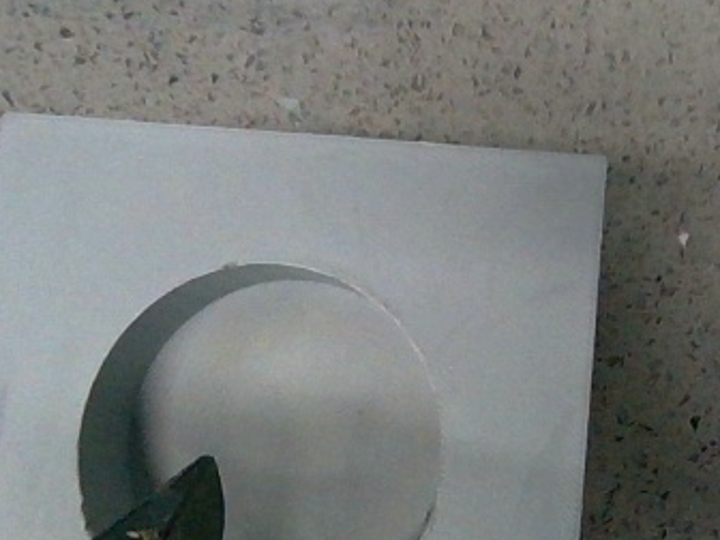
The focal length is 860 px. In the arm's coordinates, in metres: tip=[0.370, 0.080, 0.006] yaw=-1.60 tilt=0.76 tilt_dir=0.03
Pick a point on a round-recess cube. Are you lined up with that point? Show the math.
Round-recess cube: pixel (487, 303)
Where the gripper would land if lowered straight down: (553, 481)
Error right in the picture ≈ -0.009 m
Error up in the picture ≈ 0.024 m
Picture right, in the arm's axes = (cos(yaw), sin(yaw)) = (cos(-1.60), sin(-1.60)) = (-0.029, -1.000)
Picture up, in the arm's axes = (-sin(yaw), cos(yaw)) = (1.000, -0.029)
Move = error right × picture right + error up × picture up = -0.009 × (-0.029, -1.000) + 0.024 × (1.000, -0.029) = (0.024, 0.008) m
Goal = tip + move = (0.370, 0.080) + (0.024, 0.008) = (0.394, 0.088) m
Length of the move = √(0.024² + 0.008²) = 0.025 m
Lined up (within 0.02 m)? 0.025 ≥ 0.02, so no
